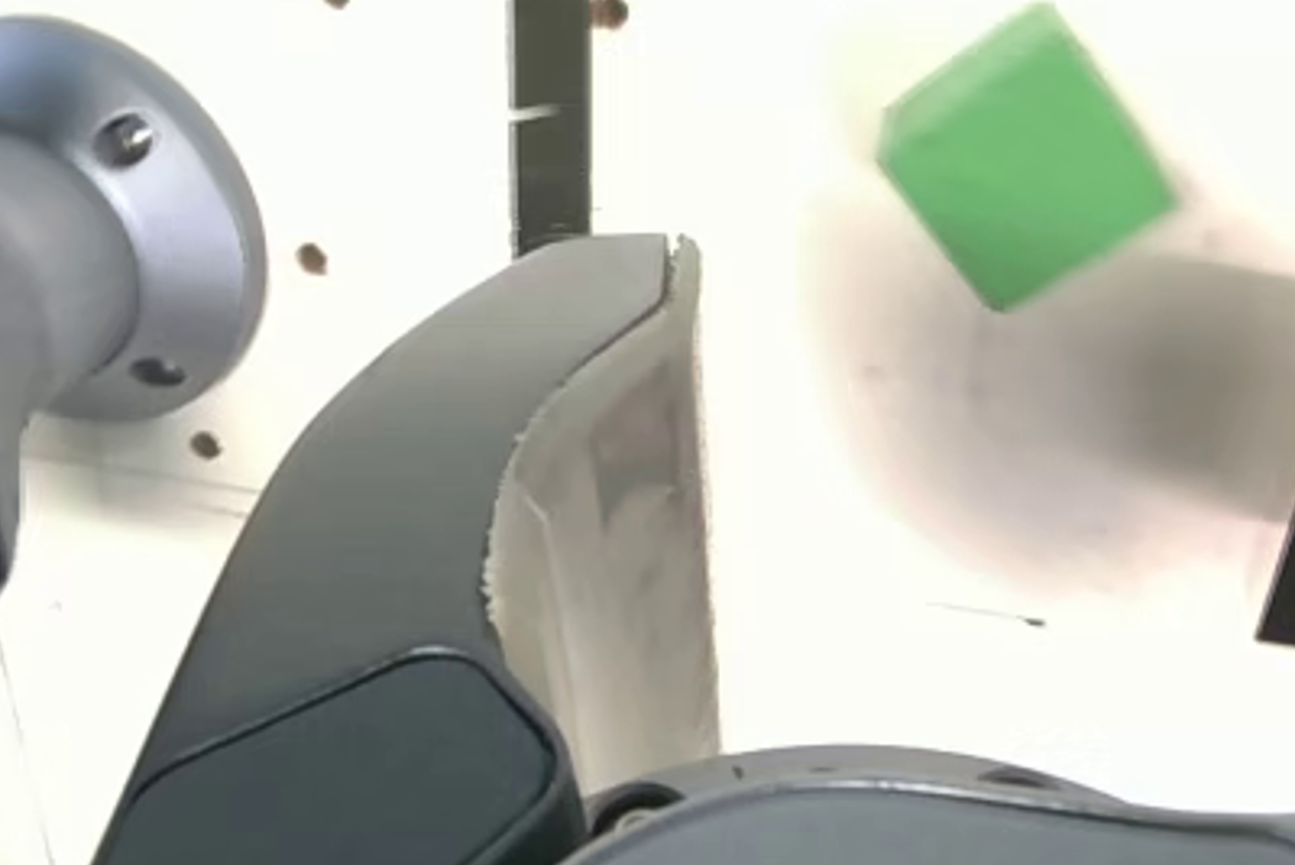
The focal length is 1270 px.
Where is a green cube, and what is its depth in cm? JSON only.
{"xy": [1011, 153], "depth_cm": 23.2}
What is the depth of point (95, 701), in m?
0.402
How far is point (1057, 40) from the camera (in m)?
0.224
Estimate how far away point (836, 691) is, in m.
0.343
